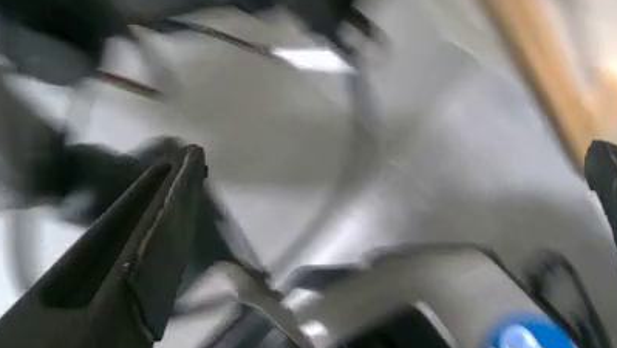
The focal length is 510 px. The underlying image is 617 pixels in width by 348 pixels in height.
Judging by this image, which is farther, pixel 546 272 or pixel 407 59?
pixel 407 59

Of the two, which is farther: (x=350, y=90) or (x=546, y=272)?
(x=350, y=90)

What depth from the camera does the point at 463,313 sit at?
533 millimetres

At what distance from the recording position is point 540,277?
0.524m

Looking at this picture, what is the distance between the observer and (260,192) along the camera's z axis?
2.875ft

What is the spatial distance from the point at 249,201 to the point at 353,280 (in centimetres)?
29.2

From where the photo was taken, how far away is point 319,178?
3.000 ft

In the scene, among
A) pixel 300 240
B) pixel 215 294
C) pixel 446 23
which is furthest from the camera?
pixel 300 240

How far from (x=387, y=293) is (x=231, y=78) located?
358mm

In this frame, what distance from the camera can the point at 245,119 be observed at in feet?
2.507

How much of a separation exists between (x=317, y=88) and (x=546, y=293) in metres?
0.440

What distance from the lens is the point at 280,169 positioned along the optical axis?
2.821 feet

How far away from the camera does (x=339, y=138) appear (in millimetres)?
865

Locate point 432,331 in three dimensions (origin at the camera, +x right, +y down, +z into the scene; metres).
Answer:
(0.138, 0.176, 0.551)

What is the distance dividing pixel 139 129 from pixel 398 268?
0.390 metres

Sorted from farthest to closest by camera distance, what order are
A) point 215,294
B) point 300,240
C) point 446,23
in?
point 300,240 → point 446,23 → point 215,294

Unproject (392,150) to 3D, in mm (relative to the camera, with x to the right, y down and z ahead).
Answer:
(158, -44, 941)

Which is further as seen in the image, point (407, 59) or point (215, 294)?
point (407, 59)

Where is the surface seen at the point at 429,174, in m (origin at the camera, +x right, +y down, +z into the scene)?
(0.223, -0.001, 0.915)

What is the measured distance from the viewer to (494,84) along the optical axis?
2.826 ft

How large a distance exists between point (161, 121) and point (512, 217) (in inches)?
21.68

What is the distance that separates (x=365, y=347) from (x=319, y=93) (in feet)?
1.258

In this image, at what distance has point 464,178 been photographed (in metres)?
0.860
